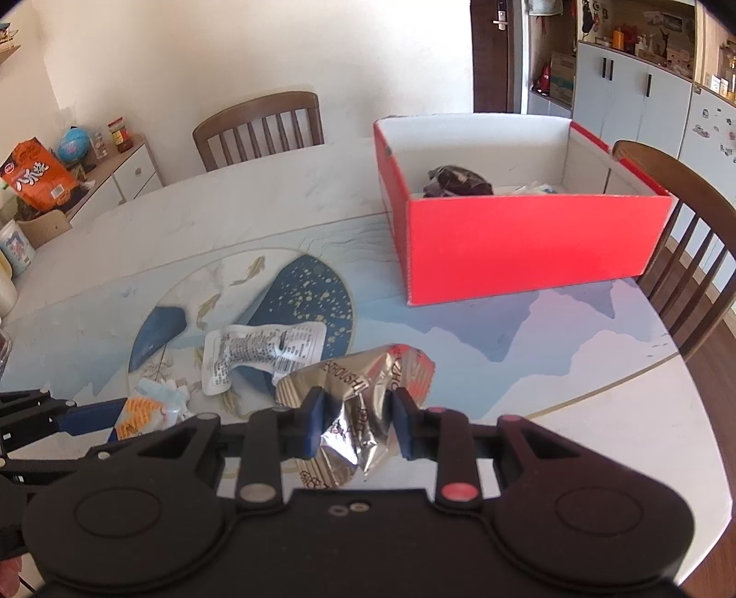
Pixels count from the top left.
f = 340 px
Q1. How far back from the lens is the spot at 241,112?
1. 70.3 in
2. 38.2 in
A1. 2

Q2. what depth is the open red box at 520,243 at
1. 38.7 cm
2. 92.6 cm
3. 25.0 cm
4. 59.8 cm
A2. 3

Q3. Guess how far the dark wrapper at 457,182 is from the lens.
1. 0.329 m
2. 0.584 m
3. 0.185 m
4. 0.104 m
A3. 1

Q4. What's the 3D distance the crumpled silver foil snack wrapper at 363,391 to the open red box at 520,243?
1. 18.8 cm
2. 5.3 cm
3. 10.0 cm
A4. 1

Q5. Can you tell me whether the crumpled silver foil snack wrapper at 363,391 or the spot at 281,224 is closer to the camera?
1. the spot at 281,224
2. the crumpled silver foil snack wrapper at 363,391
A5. 2

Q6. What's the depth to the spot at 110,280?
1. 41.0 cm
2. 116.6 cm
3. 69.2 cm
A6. 1

